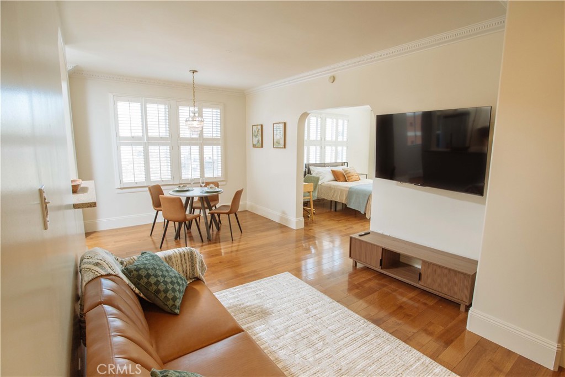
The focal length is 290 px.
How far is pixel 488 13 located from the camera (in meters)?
2.44

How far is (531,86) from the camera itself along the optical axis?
1969mm

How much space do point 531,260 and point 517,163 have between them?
0.70m

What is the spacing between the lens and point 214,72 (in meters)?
4.55

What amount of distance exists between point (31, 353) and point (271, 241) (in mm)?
4059

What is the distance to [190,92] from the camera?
5.70m

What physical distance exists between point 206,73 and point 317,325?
4034 millimetres

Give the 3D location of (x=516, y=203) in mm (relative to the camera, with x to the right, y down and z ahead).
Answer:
(1693, 108, 2102)

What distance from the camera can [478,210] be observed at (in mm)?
2834

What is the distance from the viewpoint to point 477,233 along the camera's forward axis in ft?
9.39

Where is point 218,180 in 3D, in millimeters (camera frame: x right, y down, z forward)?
(-1384, -166, 6246)

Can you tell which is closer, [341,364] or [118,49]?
[341,364]

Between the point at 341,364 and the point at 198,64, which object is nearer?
the point at 341,364

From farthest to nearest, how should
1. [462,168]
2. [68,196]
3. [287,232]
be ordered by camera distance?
[287,232], [462,168], [68,196]

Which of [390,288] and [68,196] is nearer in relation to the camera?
[68,196]

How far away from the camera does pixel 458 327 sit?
2.50 metres

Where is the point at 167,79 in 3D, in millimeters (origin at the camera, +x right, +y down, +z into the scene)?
(-2073, -1958, 5227)

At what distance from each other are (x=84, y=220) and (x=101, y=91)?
2183 mm

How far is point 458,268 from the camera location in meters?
2.71

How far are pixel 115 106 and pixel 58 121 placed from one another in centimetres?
374

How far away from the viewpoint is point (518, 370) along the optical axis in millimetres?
2047

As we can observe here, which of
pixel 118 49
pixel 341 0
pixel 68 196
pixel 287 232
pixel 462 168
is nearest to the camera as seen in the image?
pixel 68 196

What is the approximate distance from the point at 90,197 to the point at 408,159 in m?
3.07
